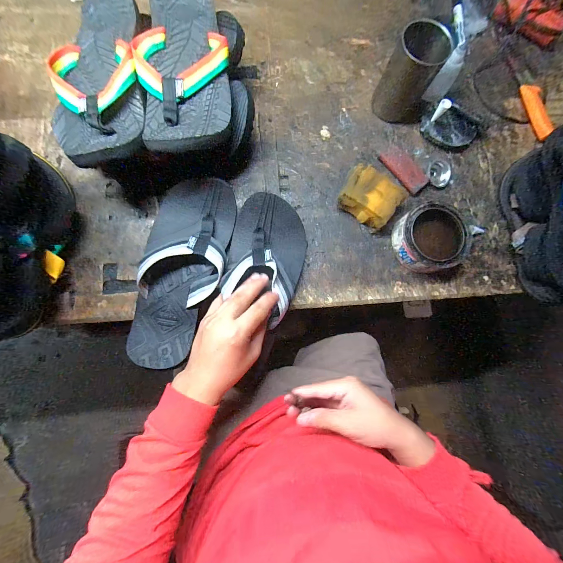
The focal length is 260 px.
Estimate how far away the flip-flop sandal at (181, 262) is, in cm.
37.4
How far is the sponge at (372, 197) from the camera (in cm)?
41.7
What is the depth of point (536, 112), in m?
0.466
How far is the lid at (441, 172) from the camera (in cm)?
45.2
